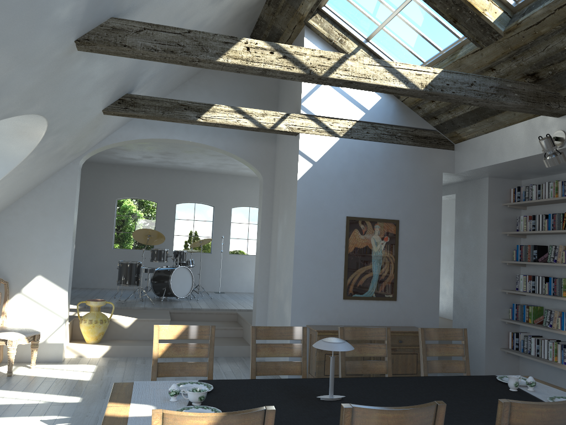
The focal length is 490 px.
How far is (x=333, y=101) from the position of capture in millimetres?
6293

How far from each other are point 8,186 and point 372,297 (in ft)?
15.0

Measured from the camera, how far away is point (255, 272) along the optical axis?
24.3 feet

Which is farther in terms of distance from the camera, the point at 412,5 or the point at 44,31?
the point at 412,5

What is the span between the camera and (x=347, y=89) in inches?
250

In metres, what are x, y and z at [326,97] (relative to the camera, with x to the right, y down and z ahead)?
(0.56, -1.48, 6.27)

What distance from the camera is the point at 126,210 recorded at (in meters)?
11.8

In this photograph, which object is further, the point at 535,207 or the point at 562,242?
the point at 535,207

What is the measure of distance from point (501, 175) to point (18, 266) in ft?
21.4

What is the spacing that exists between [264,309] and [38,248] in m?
3.19

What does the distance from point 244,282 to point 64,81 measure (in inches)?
341

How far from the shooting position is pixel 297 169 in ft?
20.2

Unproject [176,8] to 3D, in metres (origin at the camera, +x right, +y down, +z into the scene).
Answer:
(-0.98, -1.86, 4.48)

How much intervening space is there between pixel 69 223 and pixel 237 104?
289 centimetres

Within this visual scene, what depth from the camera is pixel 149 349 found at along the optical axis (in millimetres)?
7006

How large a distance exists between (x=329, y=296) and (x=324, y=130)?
6.88 feet

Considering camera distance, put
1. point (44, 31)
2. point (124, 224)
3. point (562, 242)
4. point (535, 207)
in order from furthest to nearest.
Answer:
1. point (124, 224)
2. point (535, 207)
3. point (562, 242)
4. point (44, 31)

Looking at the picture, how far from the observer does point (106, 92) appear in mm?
5169

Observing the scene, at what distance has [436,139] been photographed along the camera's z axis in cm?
666

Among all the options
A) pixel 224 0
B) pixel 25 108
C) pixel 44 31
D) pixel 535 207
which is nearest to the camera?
pixel 44 31

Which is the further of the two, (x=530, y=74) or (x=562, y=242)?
(x=562, y=242)

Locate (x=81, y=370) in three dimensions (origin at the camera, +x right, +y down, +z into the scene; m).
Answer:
(-2.51, 1.96, 6.10)

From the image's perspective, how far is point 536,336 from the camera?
250 inches
